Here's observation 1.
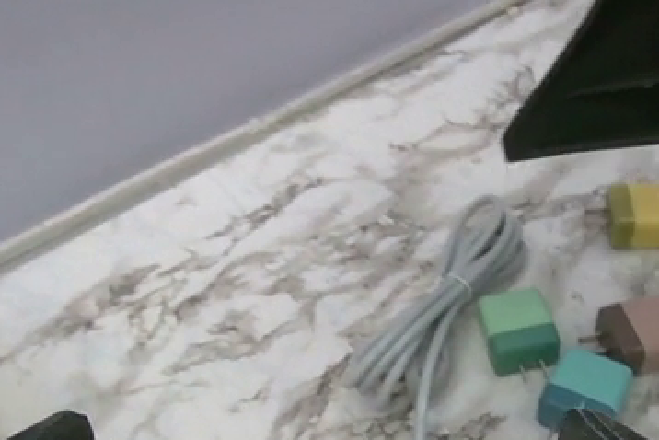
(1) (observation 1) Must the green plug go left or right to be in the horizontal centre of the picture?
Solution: left
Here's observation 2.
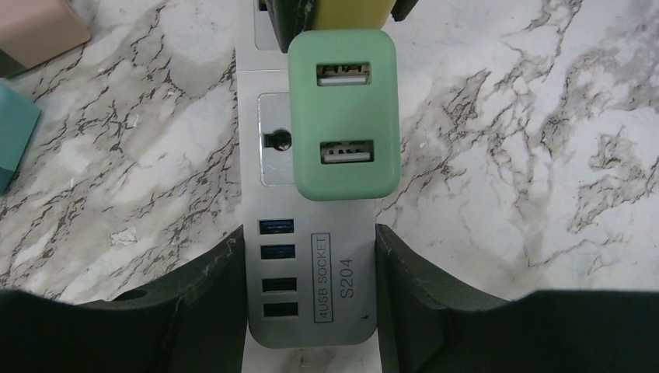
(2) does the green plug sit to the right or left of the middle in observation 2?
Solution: left
